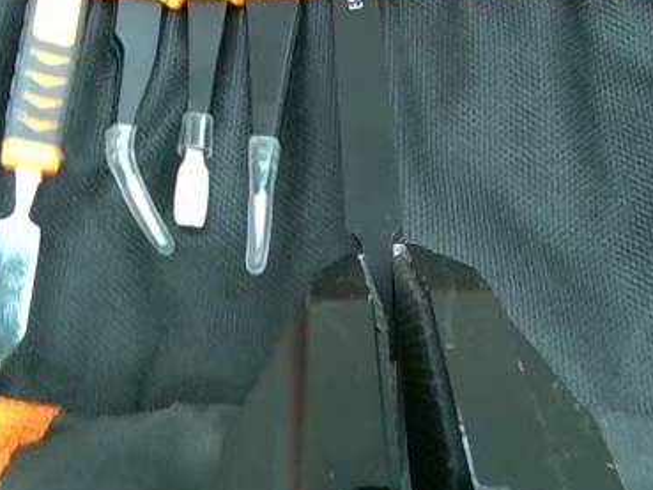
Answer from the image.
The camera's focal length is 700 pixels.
Compare the depth of the surface at 101,59 and the slim black pointed tweezer at 361,117. Which is farther? Answer in a sentence.
The surface at 101,59 is the more distant one.
Compare the depth of the surface at 266,390 and the surface at 507,98. Which is farther? Answer in a sentence.
The surface at 507,98 is the more distant one.
Along the viewing direction, how far away is the surface at 439,213 (centimeters)? A rough figure will do. Answer in a sentence.
It's about 12 centimeters away.
Report the depth value at the surface at 616,278. [centimeters] A rough figure will do. Tell me briefly.
Somewhere near 12 centimeters.
depth of the surface at 151,66
[centimeters] A rough figure will do. Answer in a sentence.
It's roughly 13 centimeters from the lens.
The surface at 227,135 is less than 31 centimeters from camera, true?
Yep.
Find the real distance, not the image one, between the surface at 151,66 and the slim black pointed tweezer at 361,117. [centimeters] A rough figure will do. Tell me briefly.
Roughly 4 centimeters.
